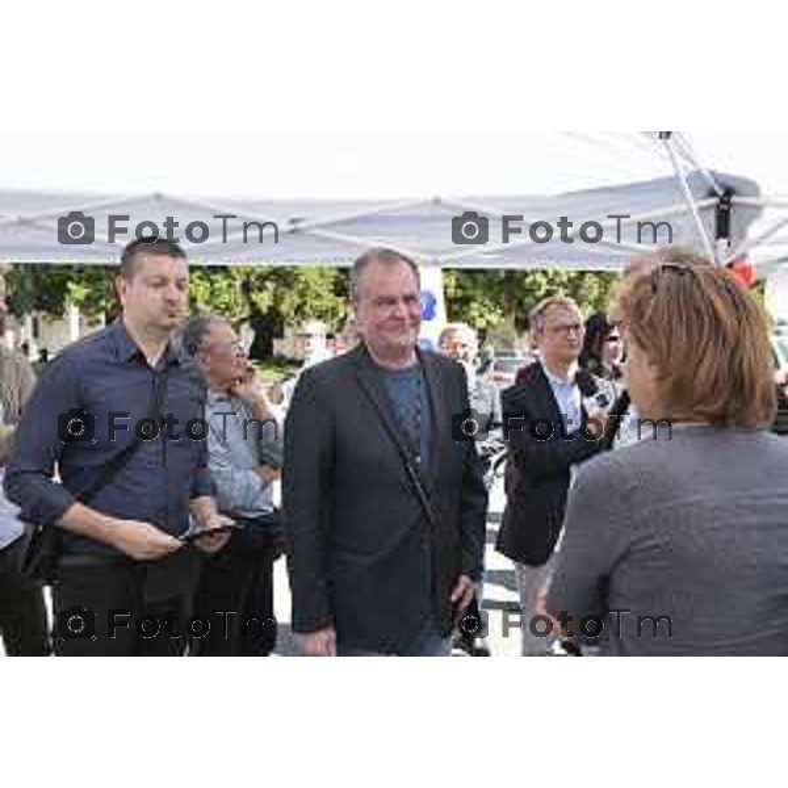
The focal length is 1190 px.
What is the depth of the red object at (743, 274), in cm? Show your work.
Endpoints: (733, 261), (756, 286)
Physical size ≈ 15.2 cm
Apparent size = √((756 - 733)² + (286 - 261)²) = 34 px
Distance = focal length · physical size / apparent size = 1190 · 15.2 / 34 = 532.0 cm
